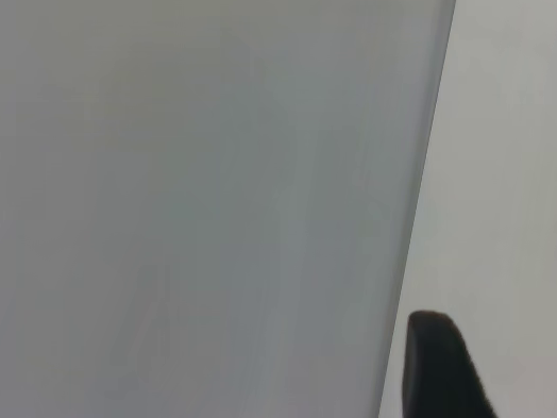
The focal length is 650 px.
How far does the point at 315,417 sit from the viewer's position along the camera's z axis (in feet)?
1.73

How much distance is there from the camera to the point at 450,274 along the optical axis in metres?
0.51

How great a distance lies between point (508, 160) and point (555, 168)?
4.1 centimetres

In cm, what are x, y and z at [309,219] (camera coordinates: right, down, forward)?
(2.4, 0.8, 50.0)

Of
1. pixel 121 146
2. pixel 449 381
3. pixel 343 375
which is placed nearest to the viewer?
pixel 449 381

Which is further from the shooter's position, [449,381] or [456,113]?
[456,113]

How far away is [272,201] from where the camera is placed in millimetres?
474

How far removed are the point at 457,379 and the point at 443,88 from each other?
479mm

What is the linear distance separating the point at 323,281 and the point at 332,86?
153 millimetres

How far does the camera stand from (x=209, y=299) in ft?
1.46

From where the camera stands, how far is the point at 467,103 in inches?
20.41

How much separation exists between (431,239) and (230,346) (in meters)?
0.19

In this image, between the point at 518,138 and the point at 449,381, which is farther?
the point at 518,138

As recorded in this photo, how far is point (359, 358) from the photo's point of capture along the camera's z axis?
54.8 cm

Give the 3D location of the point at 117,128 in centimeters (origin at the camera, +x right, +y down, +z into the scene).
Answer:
(-9.5, -4.8, 38.8)

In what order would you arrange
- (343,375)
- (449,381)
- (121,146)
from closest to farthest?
(449,381)
(121,146)
(343,375)

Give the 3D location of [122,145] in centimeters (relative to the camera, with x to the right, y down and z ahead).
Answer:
(-9.2, -3.8, 39.1)

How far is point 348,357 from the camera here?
541mm

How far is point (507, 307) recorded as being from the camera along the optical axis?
1.477ft

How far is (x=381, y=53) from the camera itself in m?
0.52

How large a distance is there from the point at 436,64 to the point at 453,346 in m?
0.48

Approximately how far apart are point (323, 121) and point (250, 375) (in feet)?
0.65

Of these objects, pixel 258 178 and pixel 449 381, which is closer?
pixel 449 381
